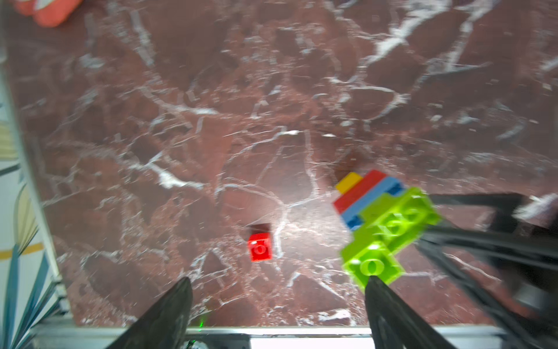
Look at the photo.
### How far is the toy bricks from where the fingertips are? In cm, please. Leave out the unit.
11.2

